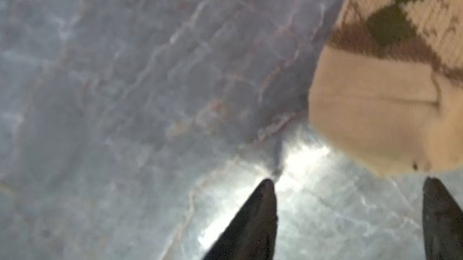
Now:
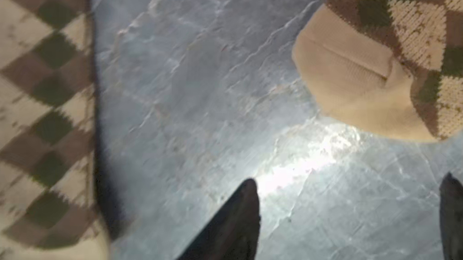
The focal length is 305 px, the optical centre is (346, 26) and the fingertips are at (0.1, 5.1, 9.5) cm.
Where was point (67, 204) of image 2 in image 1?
out of view
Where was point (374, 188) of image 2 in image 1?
[333, 228]
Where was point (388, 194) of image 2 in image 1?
[352, 232]
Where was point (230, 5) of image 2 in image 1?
[82, 22]
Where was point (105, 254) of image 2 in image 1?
out of view
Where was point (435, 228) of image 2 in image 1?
[416, 259]
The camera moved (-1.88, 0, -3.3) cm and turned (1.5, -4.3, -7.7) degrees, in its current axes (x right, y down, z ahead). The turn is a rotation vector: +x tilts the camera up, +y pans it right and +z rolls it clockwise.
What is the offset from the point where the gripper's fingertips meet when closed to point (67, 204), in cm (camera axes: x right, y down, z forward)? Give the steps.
In image 1: out of view, so can't triangulate
Depth by eye ≈ 12.4 cm
Right of the camera ≈ -11.4 cm
Down from the camera ≈ 6.8 cm
Offset = (right, down, depth) - fingertips = (-11.4, 6.8, 12.4) - (0.1, 5.1, 9.5) = (-11.5, 1.7, 2.9) cm
Between the fingers? no
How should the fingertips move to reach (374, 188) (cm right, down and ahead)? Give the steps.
In image 1: (333, 228)
Lens distortion: small
Without the rotation = (333, 228) rotated by (-1.5, 4.3, 7.7) degrees = (328, 237)
Shift in y = 237 - 188 = 49 px
Pixels from centre = 237 - 26 = 211 px
Depth = (focal length × move down - pixels from centre × move ahead) / shift = (305 × 0 - 211 × (-3.3)) / 49 = (0 - (-696.3)) / 49 = 696.3 / 49 = 14.2 cm
Right of the camera ≈ 1.3 cm
Down from the camera ≈ 7.0 cm
Offset = (right, down, depth) - fingertips = (1.3, 7.0, 14.2) - (0.1, 5.1, 9.5) = (1.2, 1.9, 4.7) cm
Between the fingers? no
